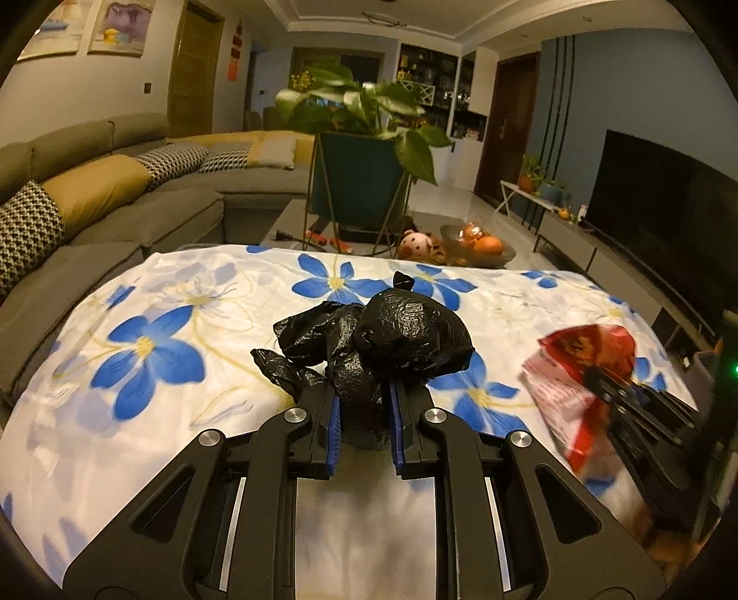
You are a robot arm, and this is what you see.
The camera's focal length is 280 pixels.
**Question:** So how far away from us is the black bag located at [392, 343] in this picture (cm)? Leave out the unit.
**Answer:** 8.9

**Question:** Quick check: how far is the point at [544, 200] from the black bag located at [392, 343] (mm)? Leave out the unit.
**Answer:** 2640

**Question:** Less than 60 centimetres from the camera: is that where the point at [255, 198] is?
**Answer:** no

